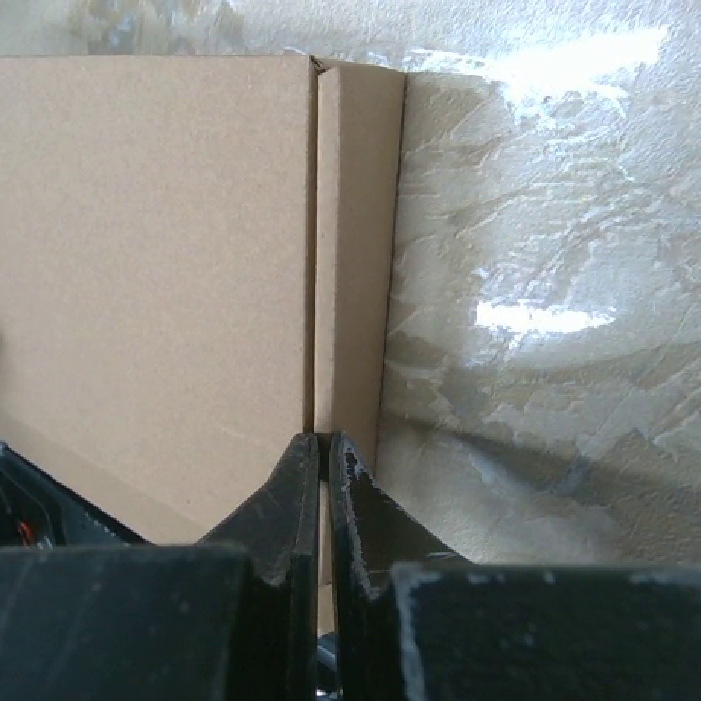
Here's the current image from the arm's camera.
fingers to the box at (156, 232) forward along the gripper's pointing direction: 4.4 centimeters.
the box at (156, 232) lateral side vs the fingertips: Left.
